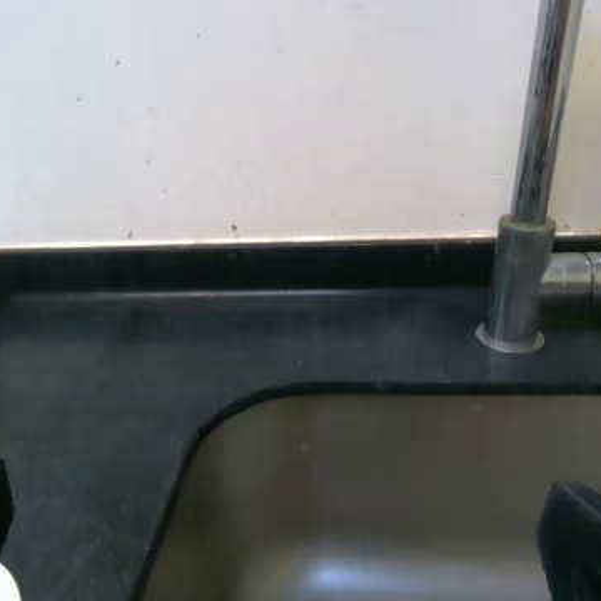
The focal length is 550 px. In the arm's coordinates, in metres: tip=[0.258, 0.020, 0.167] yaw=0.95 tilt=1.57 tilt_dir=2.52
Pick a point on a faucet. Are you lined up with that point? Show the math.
Faucet: pixel (535, 272)
Going straight down, the gripper lands: below the image
Offset right in the image ≈ 0.164 m
Offset up in the image ≈ 0.275 m
Image right, in the arm's axes = (cos(yaw), sin(yaw)) = (cos(0.95), sin(0.95)) = (0.582, 0.813)
Image up, in the arm's axes = (-sin(yaw), cos(yaw)) = (-0.813, 0.582)
Move = offset right × image right + offset up × image up = 0.164 × (0.582, 0.813) + 0.275 × (-0.813, 0.582) = (-0.128, 0.293) m
Goal = tip + move = (0.258, 0.020) + (-0.128, 0.293) = (0.130, 0.313) m
Length of the move = √((-0.128)² + 0.293²) = 0.320 m
Lined up (within 0.02 m)? 0.320 ≥ 0.02, so no
